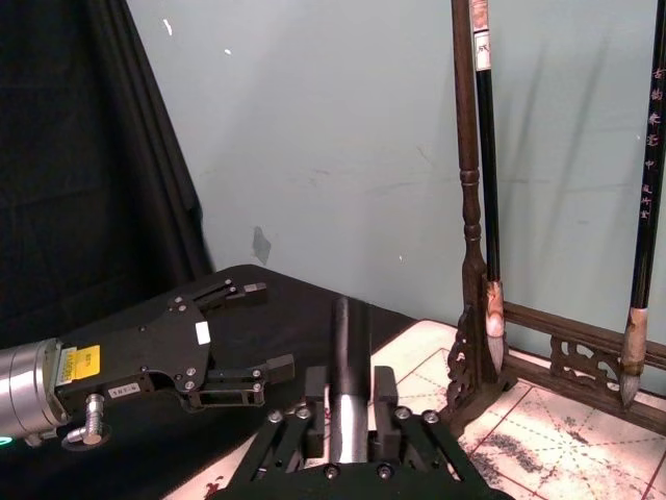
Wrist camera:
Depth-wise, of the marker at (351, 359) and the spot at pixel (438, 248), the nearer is the marker at (351, 359).
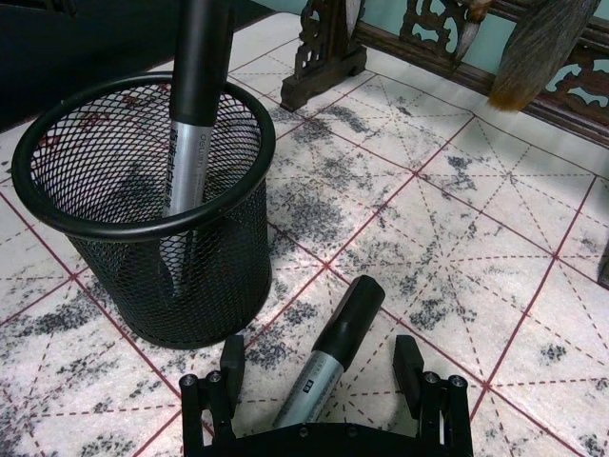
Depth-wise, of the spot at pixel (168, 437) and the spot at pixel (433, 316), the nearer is the spot at pixel (168, 437).
